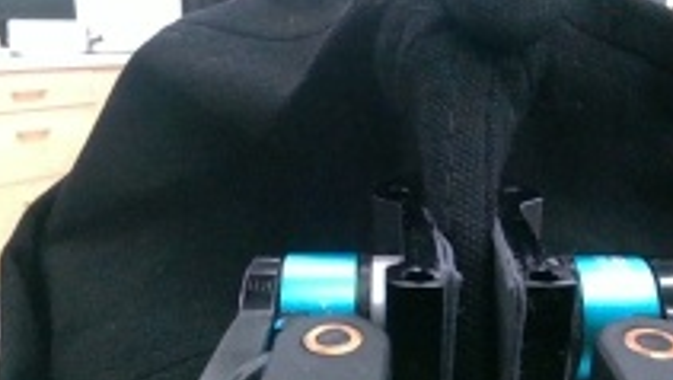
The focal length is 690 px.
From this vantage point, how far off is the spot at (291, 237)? around 13.7 cm
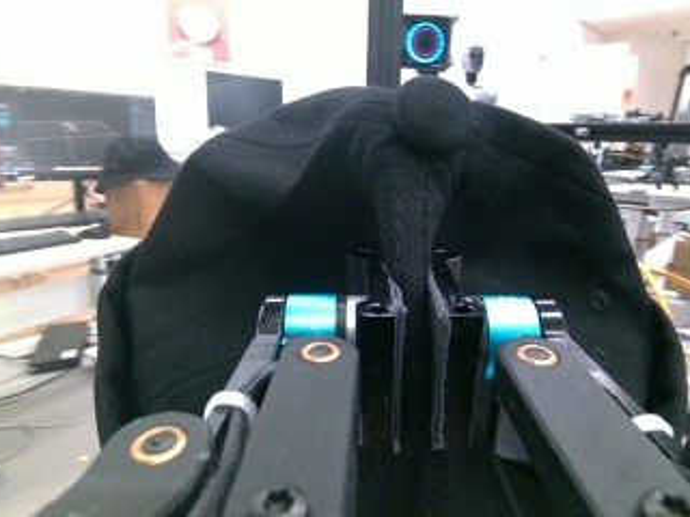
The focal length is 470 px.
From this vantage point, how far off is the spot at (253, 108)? around 332.0 cm
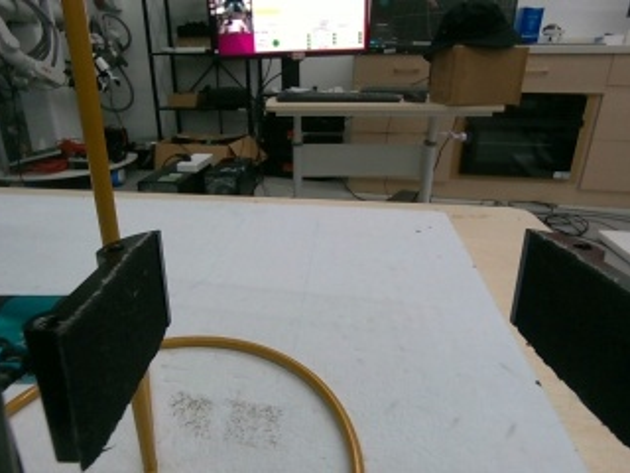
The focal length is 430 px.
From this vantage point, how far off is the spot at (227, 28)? around 166.7 cm
